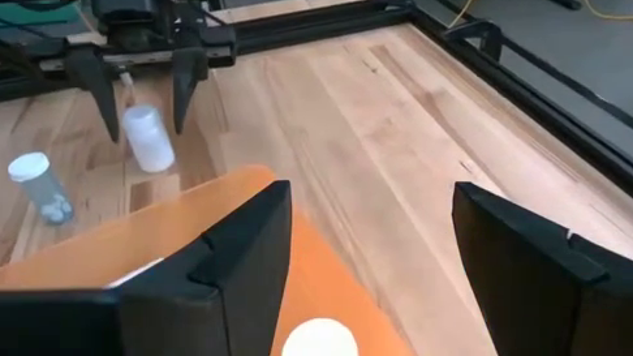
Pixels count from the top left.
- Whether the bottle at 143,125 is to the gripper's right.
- no
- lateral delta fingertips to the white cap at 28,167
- left by 25.4 cm
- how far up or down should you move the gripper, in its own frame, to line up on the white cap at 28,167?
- down by 9.0 cm
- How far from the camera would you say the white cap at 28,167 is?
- roughly 32.8 cm
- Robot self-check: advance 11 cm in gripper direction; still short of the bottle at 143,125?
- yes
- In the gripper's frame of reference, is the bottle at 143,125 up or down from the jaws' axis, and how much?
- down by 7.6 cm
